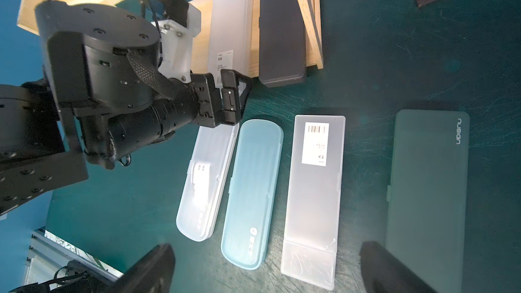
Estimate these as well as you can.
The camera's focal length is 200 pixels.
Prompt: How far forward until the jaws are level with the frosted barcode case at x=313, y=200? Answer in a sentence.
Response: In the gripper's forward direction, the gap from the tips to the frosted barcode case at x=313, y=200 measures 0.154 meters.

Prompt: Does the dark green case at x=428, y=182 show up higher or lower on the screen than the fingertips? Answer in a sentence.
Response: In the image, the dark green case at x=428, y=182 appears higher than the fingertips.

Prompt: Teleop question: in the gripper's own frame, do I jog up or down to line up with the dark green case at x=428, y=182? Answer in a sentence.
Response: In the tool frame, the vertical direction toward the dark green case at x=428, y=182 is down.

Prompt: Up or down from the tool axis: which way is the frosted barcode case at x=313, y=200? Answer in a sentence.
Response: In the end effector's frame, pointing straight at the frosted barcode case at x=313, y=200 requires the gripper to move down.

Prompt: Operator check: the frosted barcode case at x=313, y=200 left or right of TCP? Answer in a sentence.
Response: With the gripper as reference, the frosted barcode case at x=313, y=200 sits to the right.

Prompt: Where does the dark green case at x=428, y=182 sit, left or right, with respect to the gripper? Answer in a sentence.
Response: Relative to the end effector, the dark green case at x=428, y=182 falls on the right.

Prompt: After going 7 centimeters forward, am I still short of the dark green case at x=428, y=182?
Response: yes

